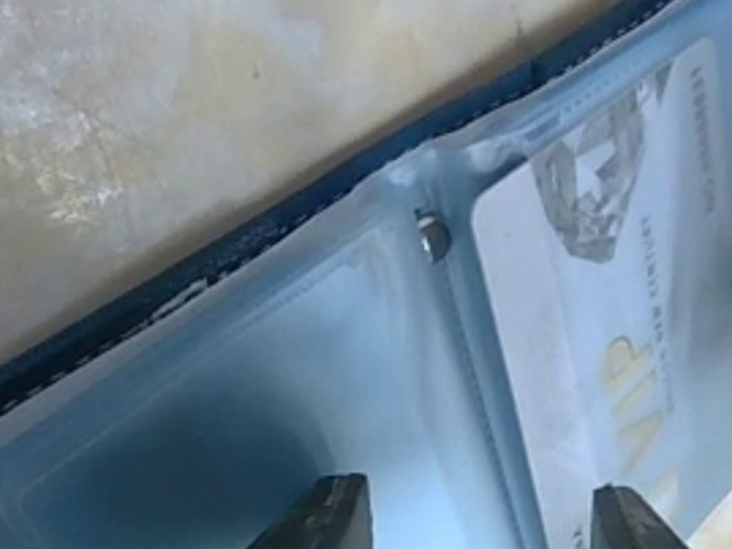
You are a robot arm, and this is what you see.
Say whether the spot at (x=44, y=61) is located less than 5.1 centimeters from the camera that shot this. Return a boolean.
False
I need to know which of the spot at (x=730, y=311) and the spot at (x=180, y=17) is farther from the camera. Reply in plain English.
My answer is the spot at (x=730, y=311).
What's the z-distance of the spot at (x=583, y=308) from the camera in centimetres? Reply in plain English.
Roughly 17.6 centimeters from the viewpoint.
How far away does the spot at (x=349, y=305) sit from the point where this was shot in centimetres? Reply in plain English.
15.2 centimeters.
